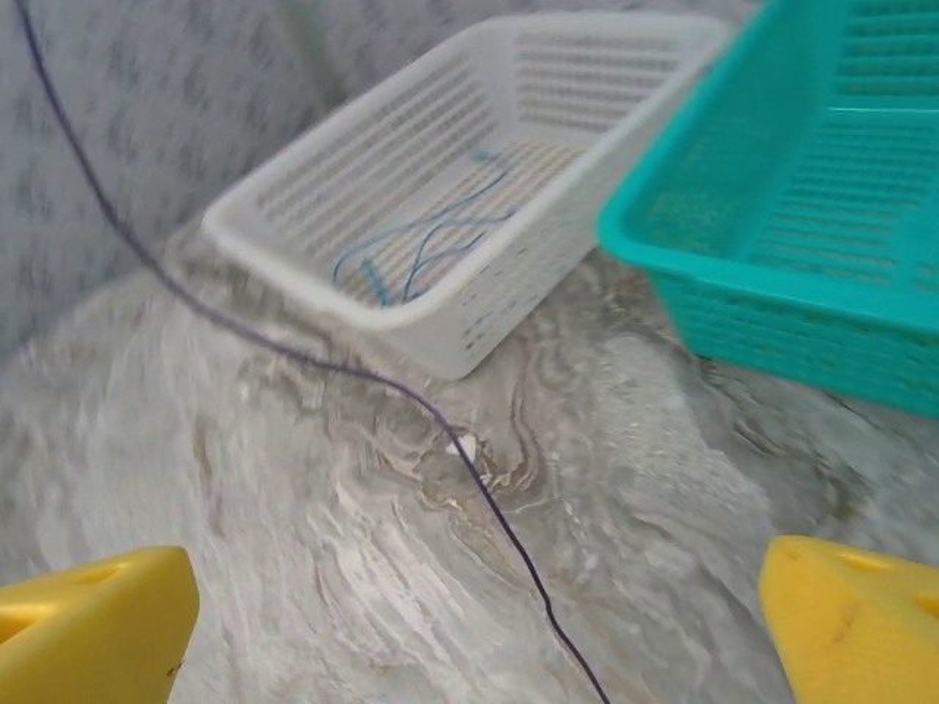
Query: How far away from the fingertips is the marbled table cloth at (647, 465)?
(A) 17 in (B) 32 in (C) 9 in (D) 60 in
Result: (C) 9 in
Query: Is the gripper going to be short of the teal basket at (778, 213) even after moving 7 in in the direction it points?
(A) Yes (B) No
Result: (A) Yes
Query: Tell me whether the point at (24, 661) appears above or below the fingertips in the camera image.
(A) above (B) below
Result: (B) below
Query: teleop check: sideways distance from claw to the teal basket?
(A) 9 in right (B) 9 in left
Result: (A) 9 in right
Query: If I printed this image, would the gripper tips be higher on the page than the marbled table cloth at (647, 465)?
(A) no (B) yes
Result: (A) no
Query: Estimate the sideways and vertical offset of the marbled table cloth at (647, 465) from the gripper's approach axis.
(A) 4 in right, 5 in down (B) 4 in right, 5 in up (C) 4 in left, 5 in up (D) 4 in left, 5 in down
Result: (A) 4 in right, 5 in down
